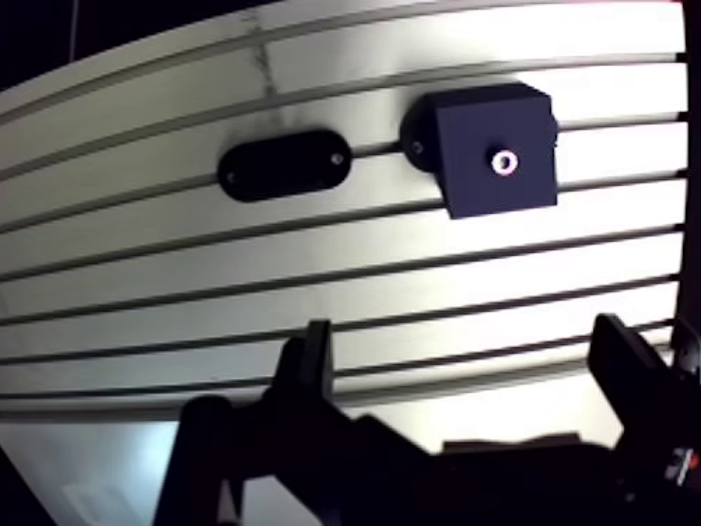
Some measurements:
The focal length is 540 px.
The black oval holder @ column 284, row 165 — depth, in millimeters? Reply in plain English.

Seen from the camera, the black oval holder @ column 284, row 165 lies at a depth of 392 millimeters.

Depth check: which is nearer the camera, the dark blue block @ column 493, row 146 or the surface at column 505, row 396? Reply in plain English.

Between the surface at column 505, row 396 and the dark blue block @ column 493, row 146, the nearer to the camera turns out to be the dark blue block @ column 493, row 146.

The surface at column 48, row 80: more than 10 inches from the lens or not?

Yep

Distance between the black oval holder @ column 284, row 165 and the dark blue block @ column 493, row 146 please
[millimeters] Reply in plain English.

In the real scene, the black oval holder @ column 284, row 165 and the dark blue block @ column 493, row 146 are separated by 154 millimeters, point to point.

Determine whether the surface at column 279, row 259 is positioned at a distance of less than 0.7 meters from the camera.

Yep

